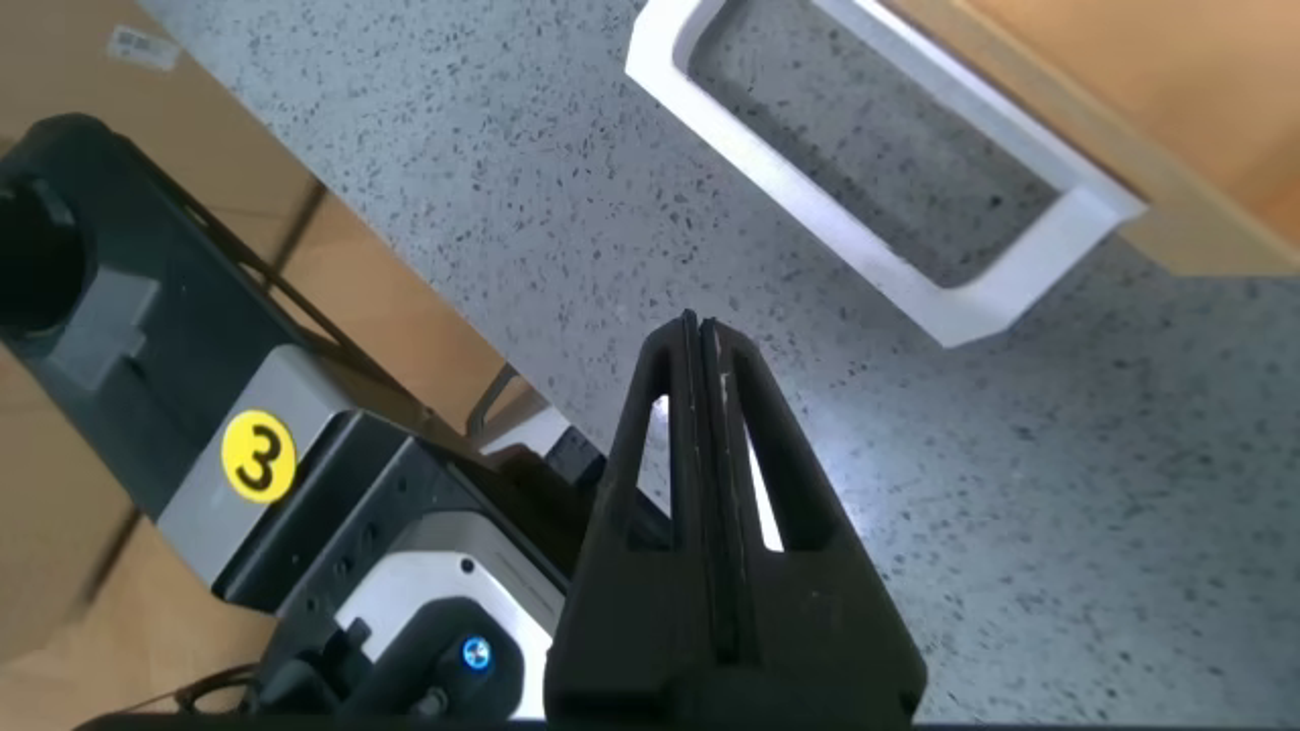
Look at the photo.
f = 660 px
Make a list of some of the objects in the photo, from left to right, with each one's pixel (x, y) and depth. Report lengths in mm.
1. brown cardboard box: [57, 59], 769 mm
2. brown cardboard box: [151, 628], 1519 mm
3. brown cardboard box: [338, 262], 1191 mm

